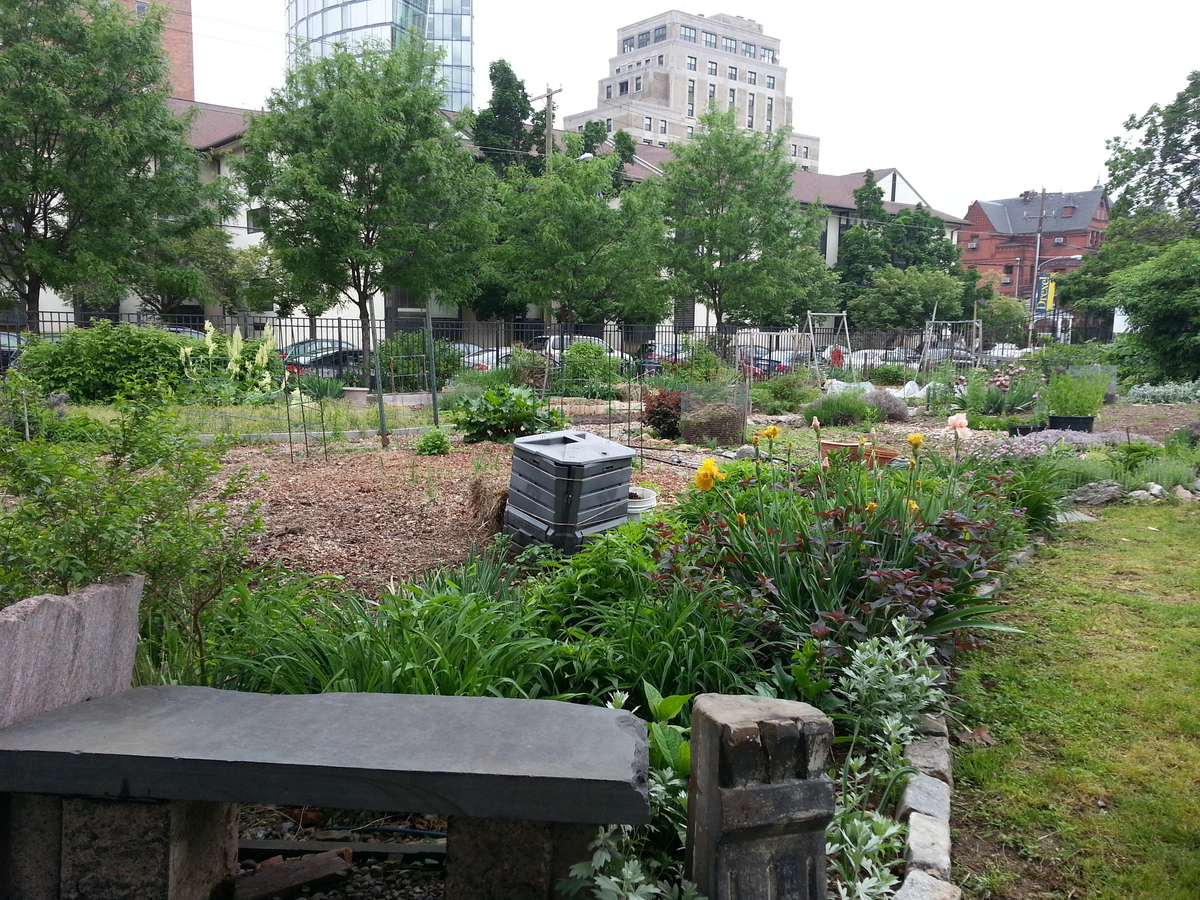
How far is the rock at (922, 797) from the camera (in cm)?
267.6
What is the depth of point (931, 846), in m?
2.434
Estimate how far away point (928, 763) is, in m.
2.934
